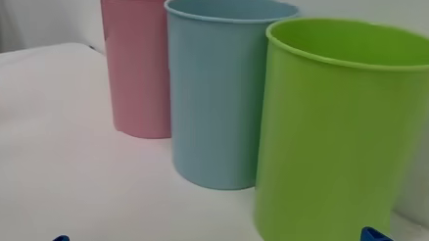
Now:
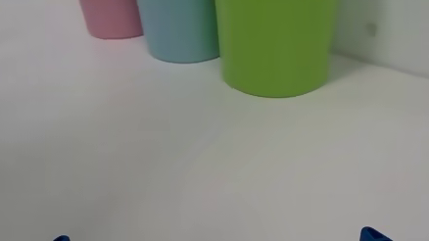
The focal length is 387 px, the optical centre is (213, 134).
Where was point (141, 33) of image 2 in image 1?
[169, 136]
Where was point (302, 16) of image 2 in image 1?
[364, 187]
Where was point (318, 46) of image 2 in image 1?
[376, 219]
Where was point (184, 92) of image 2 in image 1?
[206, 235]
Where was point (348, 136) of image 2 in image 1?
out of view
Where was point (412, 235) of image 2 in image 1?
out of view
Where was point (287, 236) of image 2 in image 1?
out of view
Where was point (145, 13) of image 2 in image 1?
[177, 126]
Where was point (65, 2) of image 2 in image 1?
[97, 77]
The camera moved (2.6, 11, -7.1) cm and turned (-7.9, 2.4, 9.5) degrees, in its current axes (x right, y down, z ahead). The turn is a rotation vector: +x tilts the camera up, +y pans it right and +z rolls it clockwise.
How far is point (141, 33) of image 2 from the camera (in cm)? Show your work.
Same point in image 1: (169, 136)
Lens distortion: small
Without the rotation = (169, 136) rotated by (7.9, -2.4, -9.5) degrees = (149, 91)
Disparity in y = 91 - 33 = 58 px
Pixels from centre = 91 - 134 = -43 px
Depth = (focal length * move down - pixels from centre * move ahead) / disparity = (387 * 11 - (-43) * (-7.1)) / 58 = (4257 - 305.3) / 58 = 3951.7 / 58 = 68.1 cm
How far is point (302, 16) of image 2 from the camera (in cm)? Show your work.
Same point in image 1: (364, 187)
Lens distortion: small
Without the rotation = (364, 187) rotated by (7.9, -2.4, -9.5) degrees = (347, 109)
Disparity in y = 109 - 16 = 93 px
Pixels from centre = 109 - 134 = -25 px
Depth = (focal length * move down - pixels from centre * move ahead) / disparity = (387 * 11 - (-25) * (-7.1)) / 93 = (4257 - 177.5) / 93 = 4079.5 / 93 = 43.9 cm
